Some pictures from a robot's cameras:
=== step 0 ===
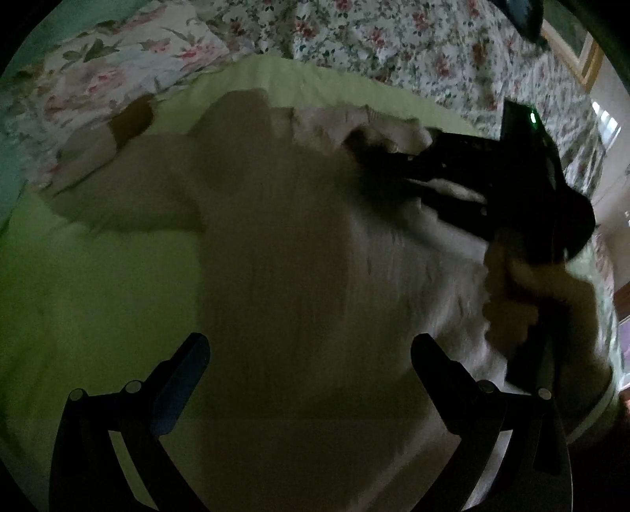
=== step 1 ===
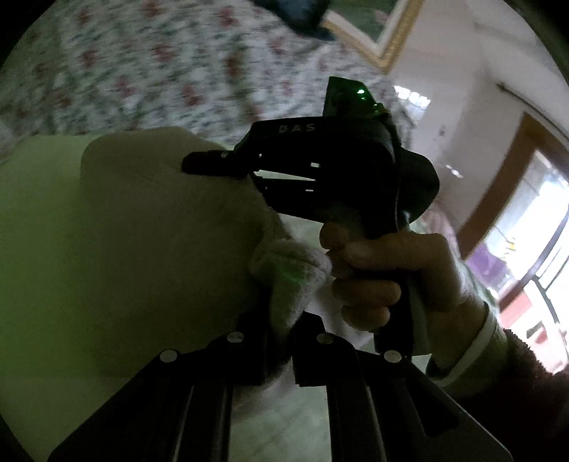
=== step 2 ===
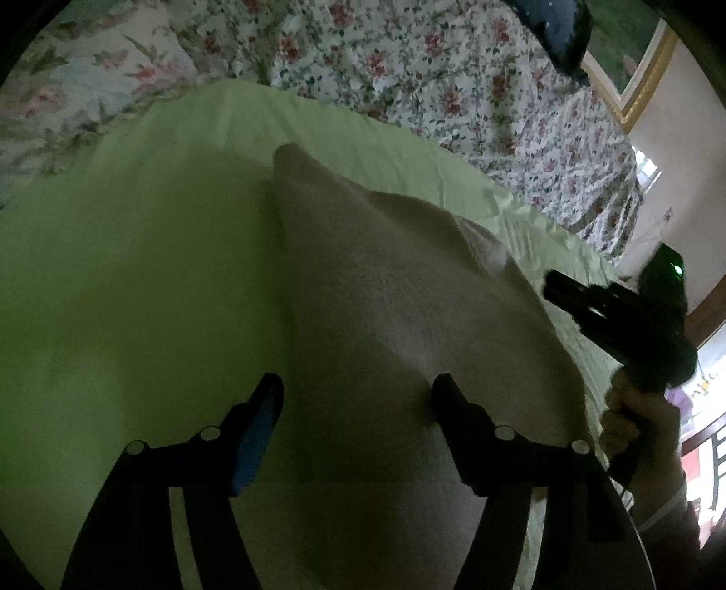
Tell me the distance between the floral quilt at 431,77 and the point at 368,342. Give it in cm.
45.5
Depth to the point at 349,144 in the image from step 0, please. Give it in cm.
27.3
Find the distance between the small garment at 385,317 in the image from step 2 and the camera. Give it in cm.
14.2
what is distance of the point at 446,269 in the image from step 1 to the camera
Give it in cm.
9.8
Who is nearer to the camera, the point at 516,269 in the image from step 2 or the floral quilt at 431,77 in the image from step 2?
point at 516,269 in the image from step 2
